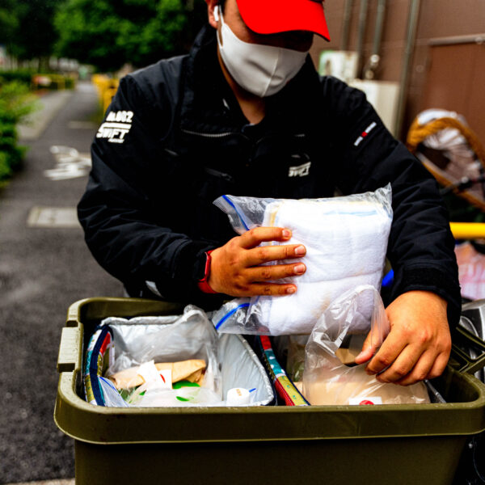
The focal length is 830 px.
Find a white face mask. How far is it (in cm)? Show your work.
Location: (257, 62)
Edges: (217, 41), (291, 78)
Apparent span = √((291 − 217)² + (78 − 41)²) = 83 px
Physical span ≈ 14.7 cm
Depth = focal length × physical span ÷ apparent span = 830 × 14.7 ÷ 83 = 147.0 cm
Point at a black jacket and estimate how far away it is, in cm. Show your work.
Location: (230, 155)
Edges: (94, 162), (437, 191)
Apparent span = √((437 − 94)² + (191 − 162)²) = 344 px
Physical span ≈ 60.3 cm
Depth = focal length × physical span ÷ apparent span = 830 × 60.3 ÷ 344 = 145.5 cm
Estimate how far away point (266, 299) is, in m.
1.19
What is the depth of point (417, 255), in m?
1.28
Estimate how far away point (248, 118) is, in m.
1.52
